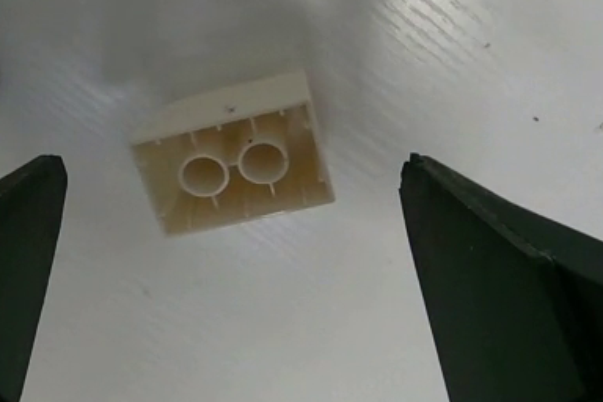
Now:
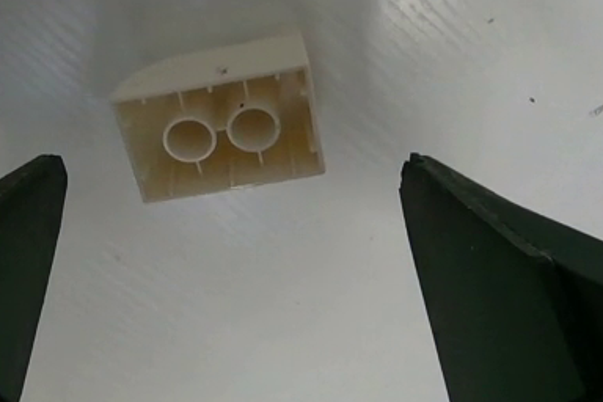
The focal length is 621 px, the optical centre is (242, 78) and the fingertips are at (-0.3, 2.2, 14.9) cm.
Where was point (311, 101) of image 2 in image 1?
[316, 133]
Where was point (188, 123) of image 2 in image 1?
[201, 160]
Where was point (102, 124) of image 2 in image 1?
[122, 166]
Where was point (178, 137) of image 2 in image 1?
[192, 174]
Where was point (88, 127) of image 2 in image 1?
[110, 170]
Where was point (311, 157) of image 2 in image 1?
[320, 187]
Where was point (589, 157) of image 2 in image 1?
[598, 172]
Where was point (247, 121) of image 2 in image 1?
[257, 156]
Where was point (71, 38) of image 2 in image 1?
[90, 86]
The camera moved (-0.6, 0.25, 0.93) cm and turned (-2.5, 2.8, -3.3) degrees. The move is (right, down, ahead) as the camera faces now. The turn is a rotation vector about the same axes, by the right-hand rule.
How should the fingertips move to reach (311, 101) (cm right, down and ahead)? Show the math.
Same point in image 1: (316, 133)
Lens distortion: small
Corrected for the turn = (316, 133) rotated by (2.5, -2.8, 3.3) degrees = (283, 109)
Parallax in x = 283 - 311 = -28 px
Pixels from centre = 283 - 242 = 41 px
Depth = (focal length × move right - pixels from centre × move ahead) / parallax = (621 × (-0.6) - 41 × 0.93) / (-28) = (-372.6 - 38.13) / (-28) = -410.73 / (-28) = 14.7 cm
Right of the camera = (x - centre x) × depth / focal length = (311 - 242) × 14.7 / 621 = 1.6 cm
Down from the camera = (y - centre y) × depth / focal length = (101 - 78) × 14.7 / 621 = 0.5 cm
Offset = (right, down, depth) - fingertips = (1.6, 0.5, 14.7) - (-0.3, 2.2, 14.9) = (1.9, -1.7, -0.2) cm
Between the fingers? maybe
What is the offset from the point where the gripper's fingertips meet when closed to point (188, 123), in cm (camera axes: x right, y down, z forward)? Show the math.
Same point in image 1: (201, 160)
Lens distortion: small
Corrected for the turn = (201, 160) rotated by (2.5, -2.8, 3.3) degrees = (167, 130)
Parallax in x = 167 - 188 = -21 px
Pixels from centre = 167 - 242 = -75 px
Depth = (focal length × move right - pixels from centre × move ahead) / parallax = (621 × (-0.6) - (-75) × 0.93) / (-21) = (-372.6 - (-69.75)) / (-21) = -302.85 / (-21) = 14.4 cm
Right of the camera = (x - centre x) × depth / focal length = (188 - 242) × 14.4 / 621 = -1.3 cm
Down from the camera = (y - centre y) × depth / focal length = (123 - 78) × 14.4 / 621 = 1.0 cm
Offset = (right, down, depth) - fingertips = (-1.3, 1.0, 14.4) - (-0.3, 2.2, 14.9) = (-1.0, -1.2, -0.5) cm
Between the fingers? maybe
